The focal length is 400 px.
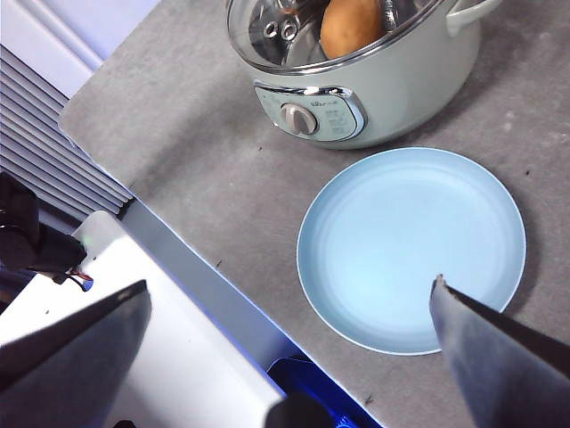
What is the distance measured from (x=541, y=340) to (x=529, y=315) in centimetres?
26.6

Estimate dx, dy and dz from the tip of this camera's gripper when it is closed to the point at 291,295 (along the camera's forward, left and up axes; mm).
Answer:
(275, 0, -59)

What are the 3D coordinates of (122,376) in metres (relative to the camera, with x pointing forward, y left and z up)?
(0.112, 0.047, -0.046)

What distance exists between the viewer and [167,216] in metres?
0.531

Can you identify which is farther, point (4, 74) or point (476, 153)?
point (4, 74)

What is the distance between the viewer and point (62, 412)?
8.7cm

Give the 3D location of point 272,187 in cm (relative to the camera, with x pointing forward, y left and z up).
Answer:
(48.3, 2.4, 3.0)

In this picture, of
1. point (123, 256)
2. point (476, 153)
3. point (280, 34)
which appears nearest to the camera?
point (476, 153)

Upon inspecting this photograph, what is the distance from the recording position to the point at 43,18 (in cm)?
122.8

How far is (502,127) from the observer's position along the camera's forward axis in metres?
0.398

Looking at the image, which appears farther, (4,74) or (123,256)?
(4,74)

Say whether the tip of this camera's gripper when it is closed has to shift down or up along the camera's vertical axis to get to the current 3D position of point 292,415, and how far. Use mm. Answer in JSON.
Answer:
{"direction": "down", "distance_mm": 26}

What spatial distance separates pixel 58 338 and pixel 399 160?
366mm

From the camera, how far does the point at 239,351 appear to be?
1.348 feet

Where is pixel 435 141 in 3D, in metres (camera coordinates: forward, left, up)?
(0.422, -0.150, 0.075)

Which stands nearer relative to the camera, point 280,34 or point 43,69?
point 280,34

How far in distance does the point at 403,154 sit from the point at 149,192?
35.4cm

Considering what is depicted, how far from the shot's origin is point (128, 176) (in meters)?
0.602

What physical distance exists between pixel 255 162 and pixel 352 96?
187mm

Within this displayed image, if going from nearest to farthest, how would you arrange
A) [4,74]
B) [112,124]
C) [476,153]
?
1. [476,153]
2. [112,124]
3. [4,74]

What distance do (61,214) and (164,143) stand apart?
1.166 meters

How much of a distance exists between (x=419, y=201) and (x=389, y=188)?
0.034m

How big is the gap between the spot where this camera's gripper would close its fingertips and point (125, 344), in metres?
0.052

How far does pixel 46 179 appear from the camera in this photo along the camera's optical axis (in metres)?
1.447

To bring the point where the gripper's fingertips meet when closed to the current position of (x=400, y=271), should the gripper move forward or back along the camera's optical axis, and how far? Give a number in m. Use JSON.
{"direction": "forward", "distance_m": 0.238}

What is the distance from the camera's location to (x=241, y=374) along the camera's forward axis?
0.396 meters

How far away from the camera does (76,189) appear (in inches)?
60.67
